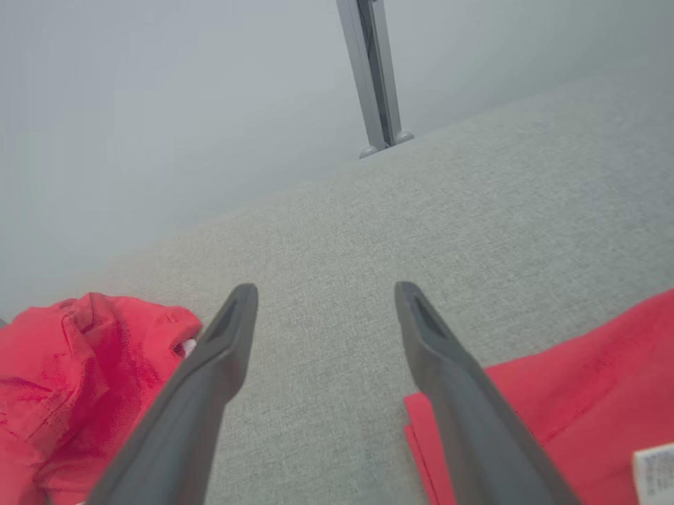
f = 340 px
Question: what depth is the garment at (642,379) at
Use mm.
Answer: about 147mm

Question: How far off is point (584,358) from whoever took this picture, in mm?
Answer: about 160mm

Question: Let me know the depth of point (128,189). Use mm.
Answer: about 628mm

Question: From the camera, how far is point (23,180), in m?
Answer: about 0.579m

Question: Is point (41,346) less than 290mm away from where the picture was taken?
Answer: yes

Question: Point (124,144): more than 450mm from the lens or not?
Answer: yes

